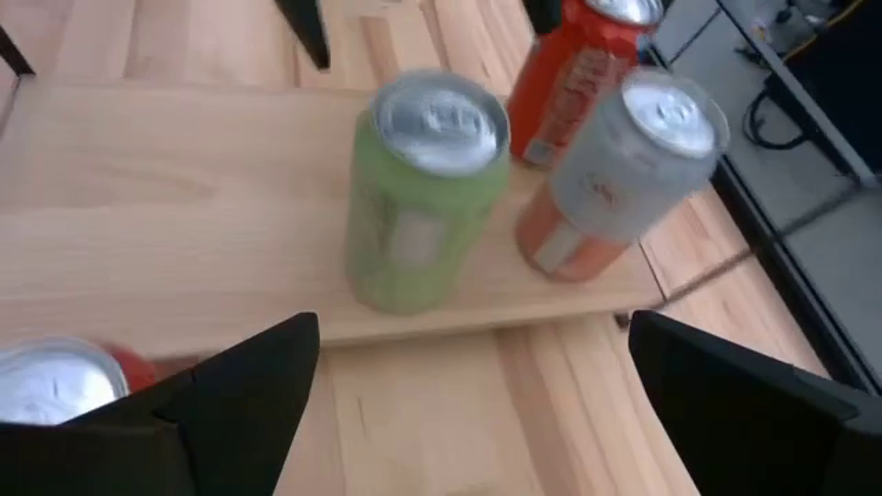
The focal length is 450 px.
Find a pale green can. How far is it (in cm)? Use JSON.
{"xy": [419, 207], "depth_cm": 18.4}
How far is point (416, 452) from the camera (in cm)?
26.7
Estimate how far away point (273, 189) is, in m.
0.289
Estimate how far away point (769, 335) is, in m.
0.369
